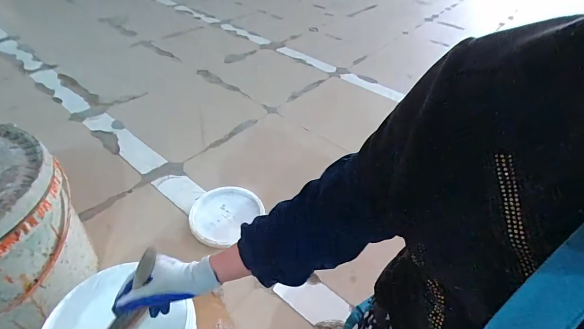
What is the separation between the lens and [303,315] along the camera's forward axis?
2.245 feet

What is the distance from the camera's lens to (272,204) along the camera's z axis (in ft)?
4.10

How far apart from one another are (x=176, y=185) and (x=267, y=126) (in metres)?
0.39

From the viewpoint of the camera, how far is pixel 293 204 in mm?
424

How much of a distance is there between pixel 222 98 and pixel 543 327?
137.1 centimetres

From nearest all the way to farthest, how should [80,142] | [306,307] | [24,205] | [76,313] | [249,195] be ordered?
[24,205] → [76,313] → [306,307] → [249,195] → [80,142]

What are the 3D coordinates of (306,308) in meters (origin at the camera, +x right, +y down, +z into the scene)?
(0.035, 0.337, 0.695)

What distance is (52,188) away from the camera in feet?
1.72

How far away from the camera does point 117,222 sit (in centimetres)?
81.5

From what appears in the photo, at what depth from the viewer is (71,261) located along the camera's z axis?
605 mm

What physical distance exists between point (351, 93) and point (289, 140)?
1.721 feet

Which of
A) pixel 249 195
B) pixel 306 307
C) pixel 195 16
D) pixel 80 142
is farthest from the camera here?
pixel 195 16

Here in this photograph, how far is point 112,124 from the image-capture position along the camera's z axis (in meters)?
1.07

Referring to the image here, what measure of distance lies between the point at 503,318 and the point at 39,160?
2.190 ft

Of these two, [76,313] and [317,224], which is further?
[76,313]

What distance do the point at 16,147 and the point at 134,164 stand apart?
46.3 cm

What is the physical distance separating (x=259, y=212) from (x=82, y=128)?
73.8 cm

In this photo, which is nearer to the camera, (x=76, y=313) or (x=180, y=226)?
(x=76, y=313)

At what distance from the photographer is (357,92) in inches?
60.26

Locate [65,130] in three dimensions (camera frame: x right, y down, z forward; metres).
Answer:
(-0.823, -0.125, 1.080)

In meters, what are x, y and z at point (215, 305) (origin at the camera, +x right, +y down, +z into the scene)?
(-0.175, 0.322, 0.679)

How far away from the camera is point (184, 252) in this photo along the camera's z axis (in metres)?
0.78

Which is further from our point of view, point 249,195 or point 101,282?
point 249,195
